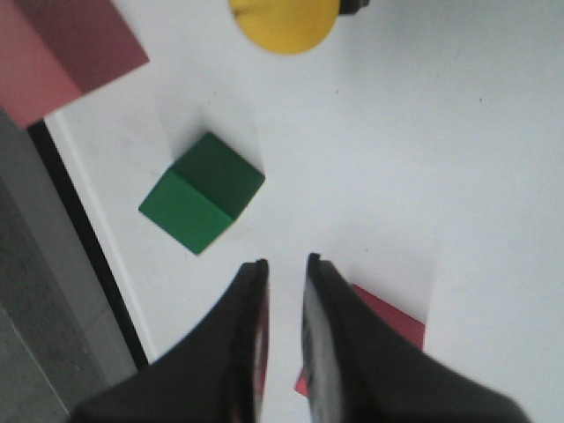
Question: The surface at column 226, row 140 is how far from the surface at column 19, row 322 (centimetres)?
Answer: The vector from the surface at column 19, row 322 to the surface at column 226, row 140 has a length of 20.6 cm.

Question: the depth at the surface at column 137, row 152 (centimetres)?
Answer: In this image, the depth of the surface at column 137, row 152 is roughly 31.0 cm.

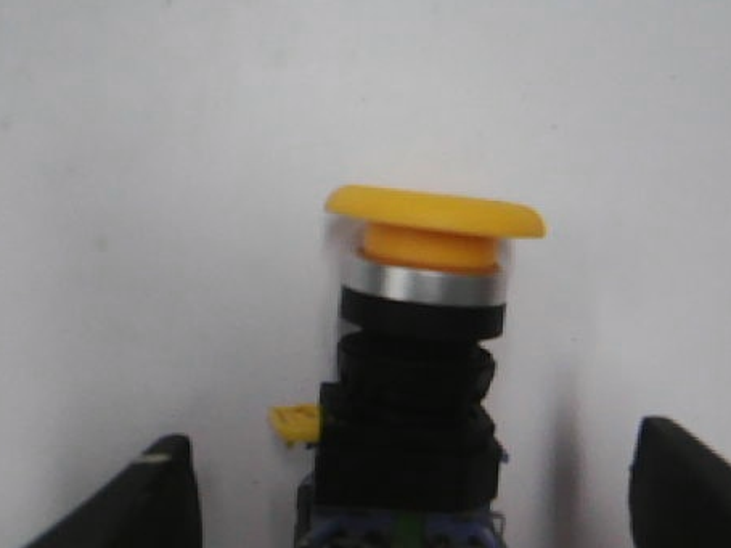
Question: The surface at column 275, row 482 is how far from the surface at column 686, row 254 (centimetres)?
Answer: The vector from the surface at column 686, row 254 to the surface at column 275, row 482 has a length of 9.6 cm.

Question: the depth at the surface at column 526, row 296 (centimetres)?
Answer: In this image, the depth of the surface at column 526, row 296 is roughly 15.9 cm.

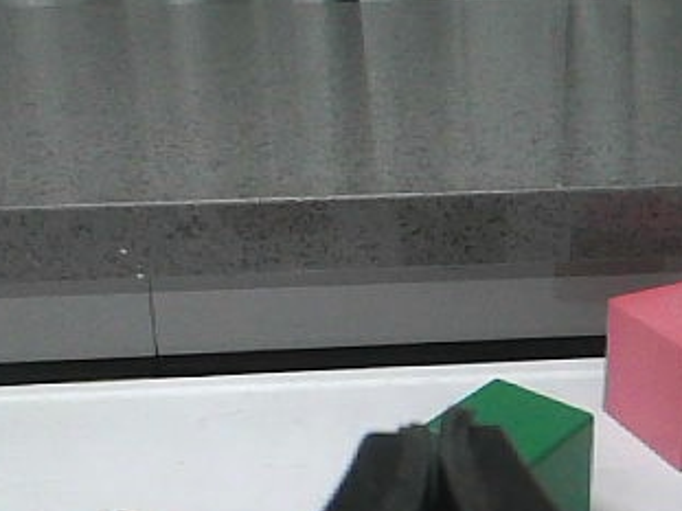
Question: The surface at column 542, row 334 is how far from the surface at column 536, row 240 (centimetres)?
Answer: The vector from the surface at column 536, row 240 to the surface at column 542, row 334 has a length of 6.1 cm.

Question: the depth at the surface at column 145, row 194 (centimetres)?
Answer: In this image, the depth of the surface at column 145, row 194 is roughly 54.3 cm.

